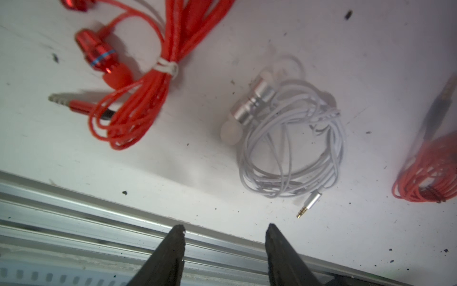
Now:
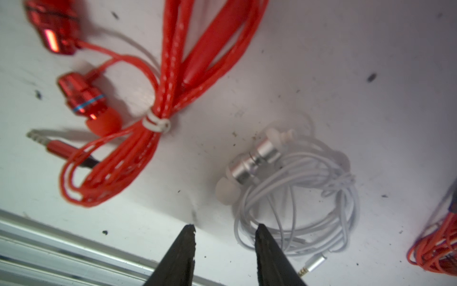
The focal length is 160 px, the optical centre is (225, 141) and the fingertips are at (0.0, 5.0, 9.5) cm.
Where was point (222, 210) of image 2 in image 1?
[227, 160]
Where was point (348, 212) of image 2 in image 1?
[337, 148]
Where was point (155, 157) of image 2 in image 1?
[166, 103]
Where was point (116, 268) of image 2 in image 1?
[137, 228]
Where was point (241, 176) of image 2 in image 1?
[242, 117]
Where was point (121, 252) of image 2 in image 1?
[140, 212]
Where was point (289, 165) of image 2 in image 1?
[283, 103]
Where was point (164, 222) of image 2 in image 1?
[177, 177]
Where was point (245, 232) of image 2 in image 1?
[250, 178]
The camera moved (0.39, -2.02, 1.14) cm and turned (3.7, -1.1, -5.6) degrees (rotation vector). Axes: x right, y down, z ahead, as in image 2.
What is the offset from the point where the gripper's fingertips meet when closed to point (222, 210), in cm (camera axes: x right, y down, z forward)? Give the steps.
Match in image 1: (227, 160)
Lens distortion: small
Corrected for the turn = (227, 160) rotated by (-3.7, 1.1, 5.6) degrees = (228, 171)
Shift in y = 171 - 210 = -39 px
Pixels from centre = 171 - 141 = 30 px
Depth = (focal length · move down - pixels from centre · move ahead) / shift = (160 · (-2.02) - 30 · 1.14) / (-39) = (-323.2 - 34.2) / (-39) = -357.4 / (-39) = 9.2 cm
Right of the camera ≈ -0.2 cm
Down from the camera ≈ 3.7 cm
Offset = (right, down, depth) - fingertips = (-0.2, 3.7, 9.2) - (0.0, 5.0, 9.5) = (-0.2, -1.3, -0.3) cm
Would closing now pinch that exact spot? maybe
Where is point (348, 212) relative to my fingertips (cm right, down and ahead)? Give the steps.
Match in image 1: (337, 148)
Lens distortion: small, but non-square pixels can throw off triangulation
Depth ≈ 10.1 cm
Right of the camera ≈ 7.7 cm
Down from the camera ≈ 4.2 cm
Offset = (right, down, depth) - fingertips = (7.7, 4.2, 10.1) - (0.0, 5.0, 9.5) = (7.7, -0.8, 0.6) cm
Would closing now pinch that exact spot? no
